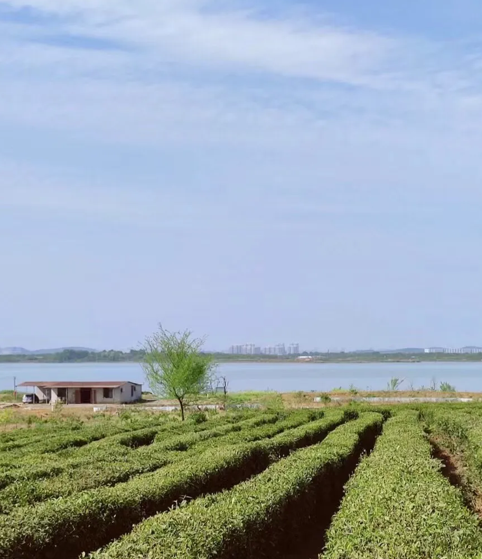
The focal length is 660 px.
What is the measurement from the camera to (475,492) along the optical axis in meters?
15.5

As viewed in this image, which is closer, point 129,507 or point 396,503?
point 396,503

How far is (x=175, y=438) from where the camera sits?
22594mm

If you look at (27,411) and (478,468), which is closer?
(478,468)

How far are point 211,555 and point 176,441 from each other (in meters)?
14.1

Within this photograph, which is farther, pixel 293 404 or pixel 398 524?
pixel 293 404

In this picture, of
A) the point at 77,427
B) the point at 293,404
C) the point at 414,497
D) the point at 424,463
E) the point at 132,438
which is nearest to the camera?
the point at 414,497

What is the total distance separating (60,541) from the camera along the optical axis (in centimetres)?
941

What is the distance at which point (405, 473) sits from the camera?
39.6 feet

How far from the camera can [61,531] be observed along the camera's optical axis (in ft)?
31.0

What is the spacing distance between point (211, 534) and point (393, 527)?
7.00 ft

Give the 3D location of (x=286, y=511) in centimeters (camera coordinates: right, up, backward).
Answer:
(78, -391, -1126)

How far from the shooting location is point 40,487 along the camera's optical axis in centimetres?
1263

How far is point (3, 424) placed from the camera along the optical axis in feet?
138

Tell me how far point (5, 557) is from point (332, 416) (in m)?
24.2

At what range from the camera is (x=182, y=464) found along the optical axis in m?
14.9

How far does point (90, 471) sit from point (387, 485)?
6911mm

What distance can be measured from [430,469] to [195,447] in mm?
9164

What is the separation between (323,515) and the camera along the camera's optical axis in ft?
45.9

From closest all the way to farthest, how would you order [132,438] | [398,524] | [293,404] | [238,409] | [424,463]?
[398,524] < [424,463] < [132,438] < [238,409] < [293,404]

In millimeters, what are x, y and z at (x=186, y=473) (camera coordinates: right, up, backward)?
(-1107, -3922, -13455)

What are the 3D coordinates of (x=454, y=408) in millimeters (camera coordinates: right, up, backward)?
(11335, -6844, -35293)

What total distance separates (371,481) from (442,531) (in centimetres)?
407
